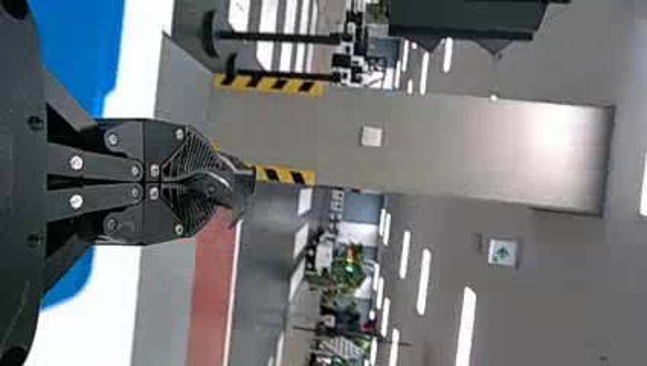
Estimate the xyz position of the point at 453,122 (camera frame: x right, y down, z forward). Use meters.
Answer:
(0.873, -0.397, 2.213)

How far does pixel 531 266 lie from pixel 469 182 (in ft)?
4.254

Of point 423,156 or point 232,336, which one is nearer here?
point 423,156

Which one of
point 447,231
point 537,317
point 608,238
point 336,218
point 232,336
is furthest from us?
point 336,218

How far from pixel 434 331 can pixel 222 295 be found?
3.922 meters

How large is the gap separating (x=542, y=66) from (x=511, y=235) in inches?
64.63

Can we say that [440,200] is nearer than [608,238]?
No

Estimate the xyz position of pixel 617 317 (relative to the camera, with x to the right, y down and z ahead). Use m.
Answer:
(1.721, 0.802, 1.922)

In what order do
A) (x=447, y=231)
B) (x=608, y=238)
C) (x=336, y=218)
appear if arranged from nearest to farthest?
(x=608, y=238) → (x=447, y=231) → (x=336, y=218)

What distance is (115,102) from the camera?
0.431 m

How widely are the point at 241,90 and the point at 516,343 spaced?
10.508 feet

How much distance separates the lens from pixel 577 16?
2.608m

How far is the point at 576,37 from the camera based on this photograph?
2.606 metres

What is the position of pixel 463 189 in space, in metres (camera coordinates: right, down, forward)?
(0.928, 0.054, 2.197)

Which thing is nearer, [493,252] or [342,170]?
[342,170]

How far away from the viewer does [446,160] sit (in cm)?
221.2

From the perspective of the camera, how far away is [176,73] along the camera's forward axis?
1916mm

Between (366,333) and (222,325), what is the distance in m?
4.154

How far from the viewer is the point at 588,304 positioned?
2.158 m

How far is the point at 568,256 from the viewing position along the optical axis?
7.858 ft

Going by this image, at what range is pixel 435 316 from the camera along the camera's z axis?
553.6 cm

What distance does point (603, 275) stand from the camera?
2058mm

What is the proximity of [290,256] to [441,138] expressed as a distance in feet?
16.281
